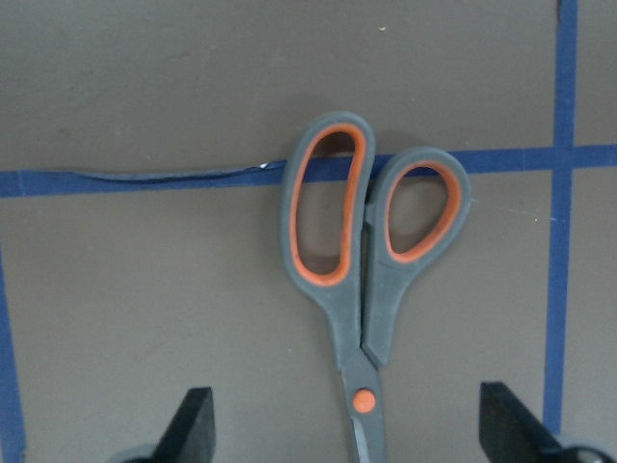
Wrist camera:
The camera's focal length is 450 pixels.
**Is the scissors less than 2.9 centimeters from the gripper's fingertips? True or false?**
False.

